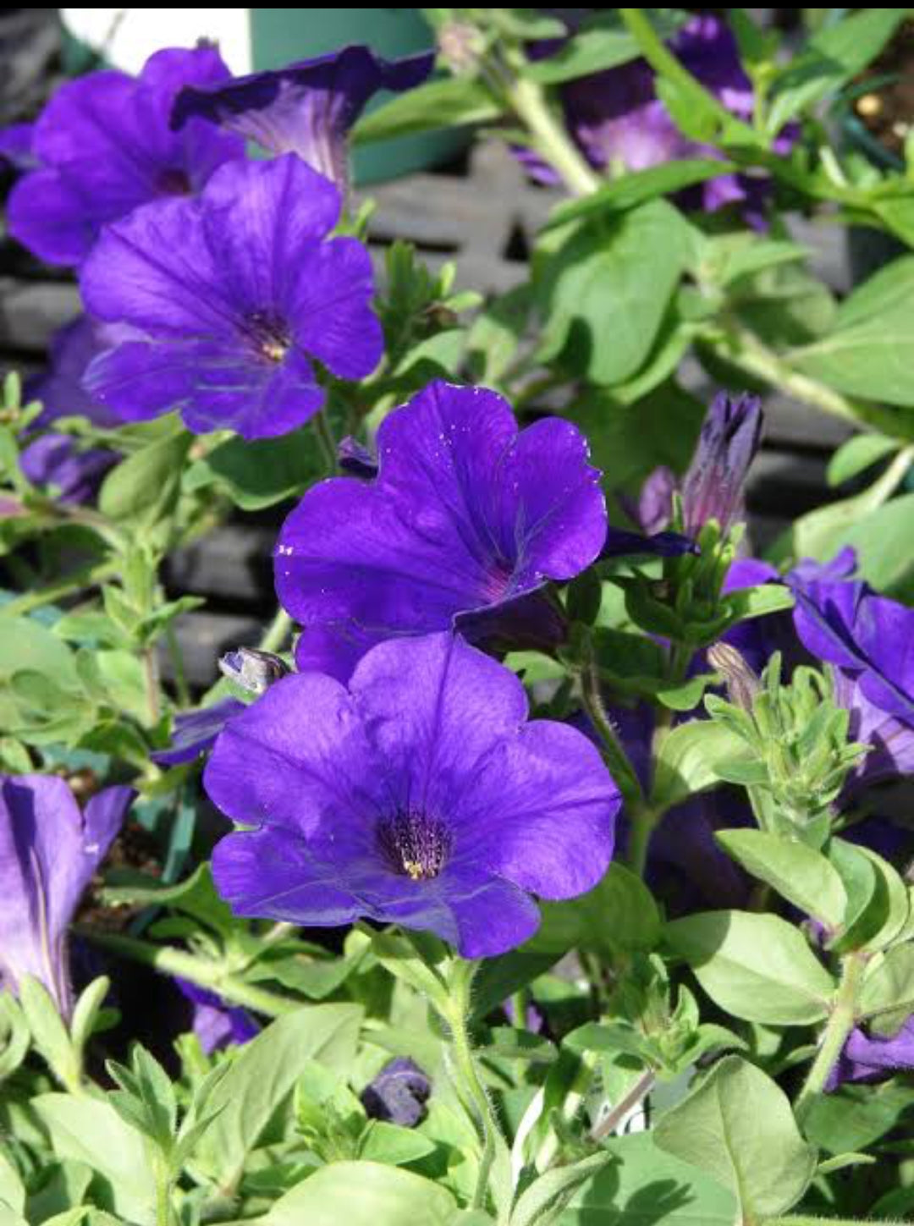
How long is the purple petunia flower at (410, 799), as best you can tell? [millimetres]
Roughly 69 millimetres at its longest.
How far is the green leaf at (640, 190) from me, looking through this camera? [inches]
Close to 28.8 inches.
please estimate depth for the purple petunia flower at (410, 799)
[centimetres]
I'd say 50.1 centimetres.
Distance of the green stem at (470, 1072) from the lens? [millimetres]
496 millimetres.
